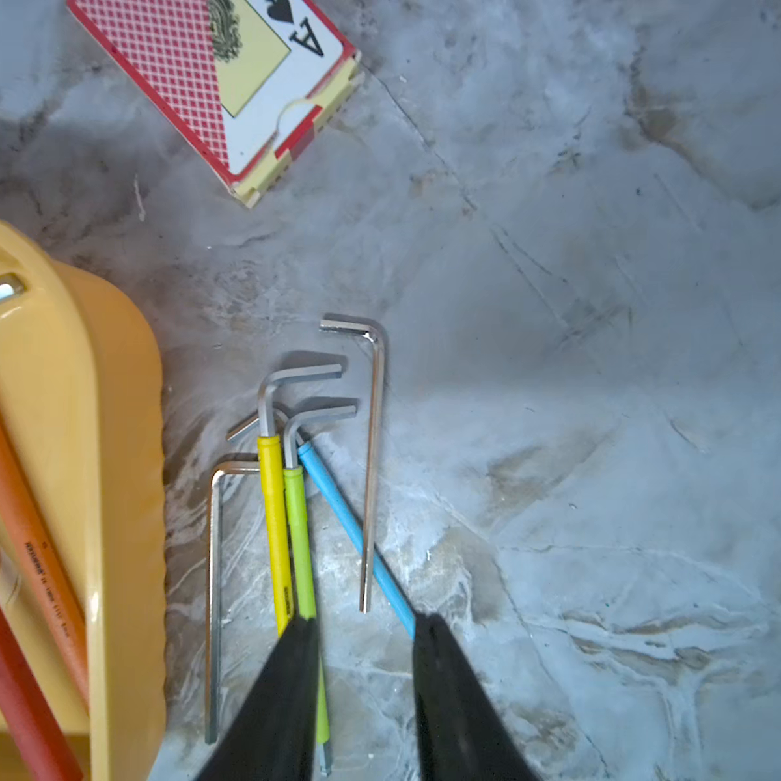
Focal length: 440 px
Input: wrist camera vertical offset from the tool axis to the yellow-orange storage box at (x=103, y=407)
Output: 0.023 m up
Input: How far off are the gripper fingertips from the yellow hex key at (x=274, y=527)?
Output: 0.098 m
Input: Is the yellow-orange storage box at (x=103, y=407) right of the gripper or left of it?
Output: left
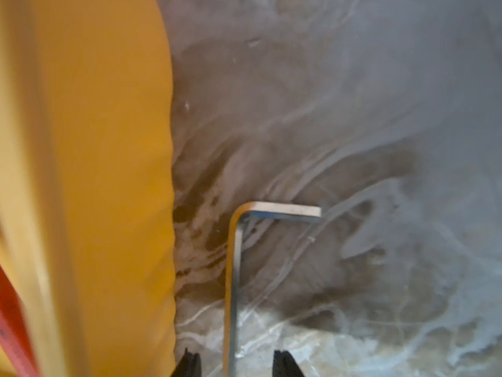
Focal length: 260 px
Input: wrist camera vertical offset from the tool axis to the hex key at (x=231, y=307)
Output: 0.005 m up
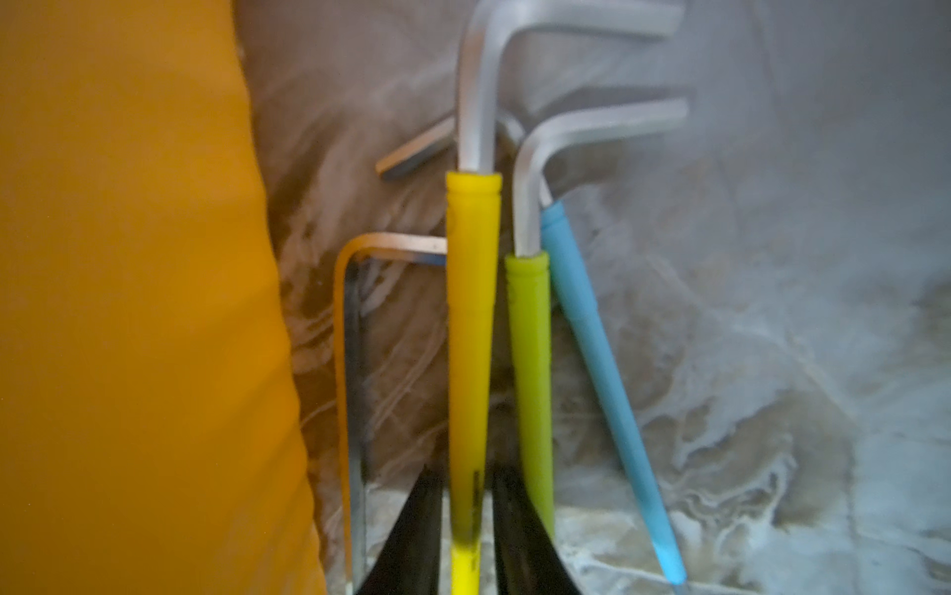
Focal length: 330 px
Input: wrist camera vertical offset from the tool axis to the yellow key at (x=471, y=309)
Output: 0.058 m up
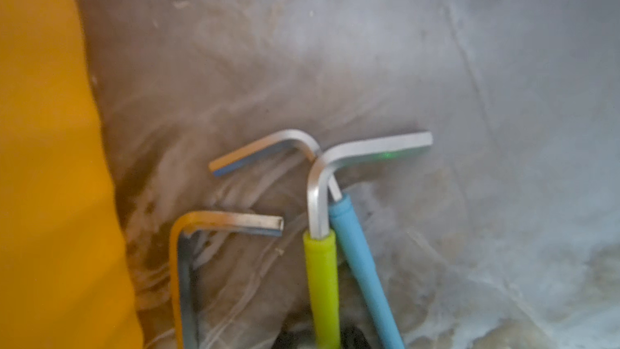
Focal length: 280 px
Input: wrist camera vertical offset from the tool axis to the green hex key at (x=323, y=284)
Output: 0.032 m up
